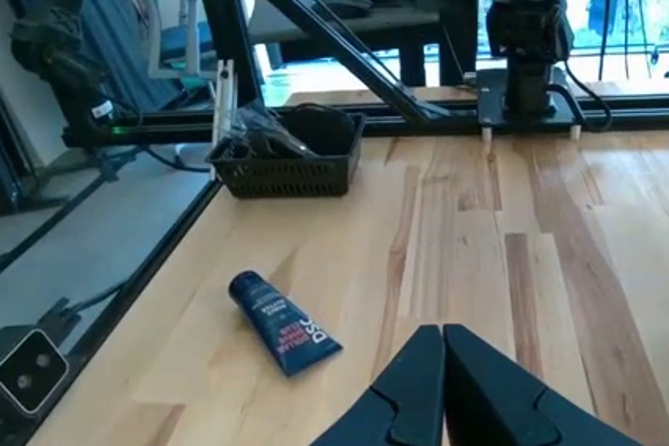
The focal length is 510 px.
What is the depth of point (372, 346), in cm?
37.2
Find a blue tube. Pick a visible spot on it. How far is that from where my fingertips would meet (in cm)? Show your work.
Where the fingertips would meet: at (448, 341), depth ≈ 10.9 cm
Blue tube: at (285, 324), depth ≈ 37.3 cm
Forward = object depth - fingertip depth = 37.3 - 10.9 = 26.4 cm
Right of the fingertips ≈ -9.4 cm
Down from the fingertips ≈ 3.2 cm
Distance = √(forward² + right² + down²) = √(26.4² + (-9.4)² + 3.2²) = 28.2 cm
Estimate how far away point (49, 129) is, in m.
2.615
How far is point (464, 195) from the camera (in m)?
0.532
